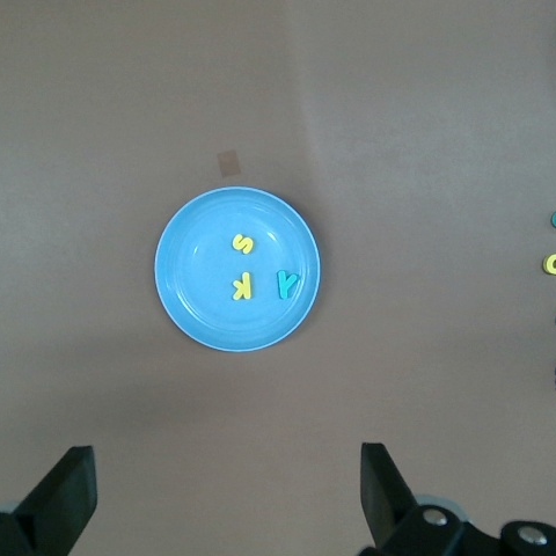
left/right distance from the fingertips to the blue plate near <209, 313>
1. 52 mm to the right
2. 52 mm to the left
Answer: 2. 52 mm to the left
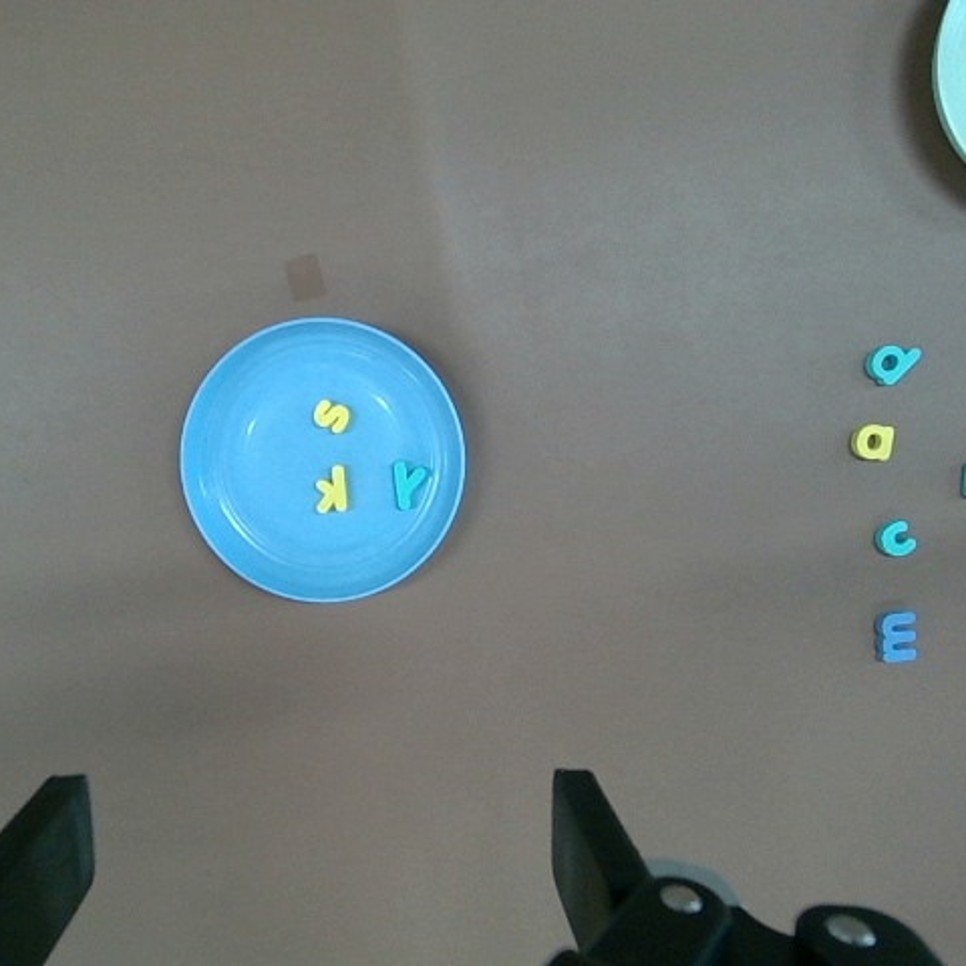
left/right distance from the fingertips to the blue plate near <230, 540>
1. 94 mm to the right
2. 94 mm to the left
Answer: 2. 94 mm to the left
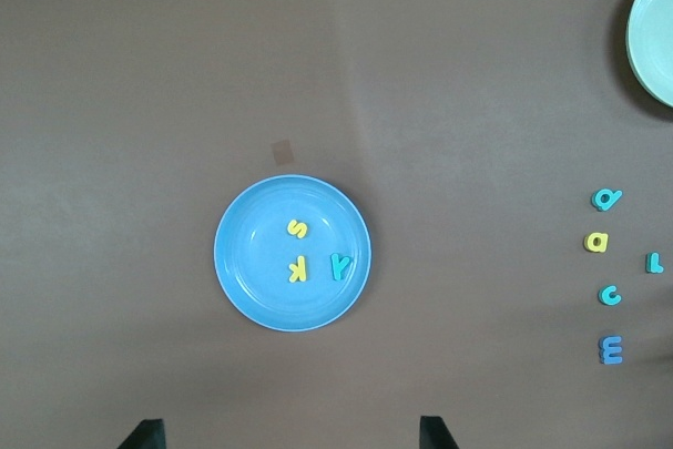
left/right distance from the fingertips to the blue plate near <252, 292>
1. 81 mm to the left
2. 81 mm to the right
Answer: 1. 81 mm to the left
